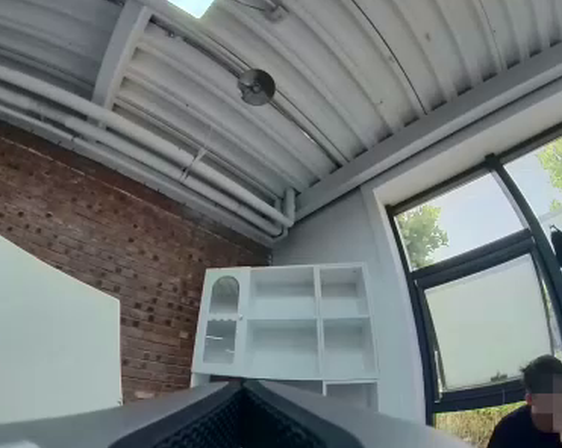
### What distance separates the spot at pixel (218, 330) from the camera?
It's roughly 112.2 centimeters from the lens.

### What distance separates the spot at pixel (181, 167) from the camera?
It's roughly 153.7 centimeters from the lens.

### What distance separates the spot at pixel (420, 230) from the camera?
It's roughly 172.9 centimeters from the lens.

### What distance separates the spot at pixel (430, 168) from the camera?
It's roughly 159.2 centimeters from the lens.

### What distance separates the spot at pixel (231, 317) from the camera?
It's roughly 114.6 centimeters from the lens.

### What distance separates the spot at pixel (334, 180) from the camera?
It's roughly 197.2 centimeters from the lens.

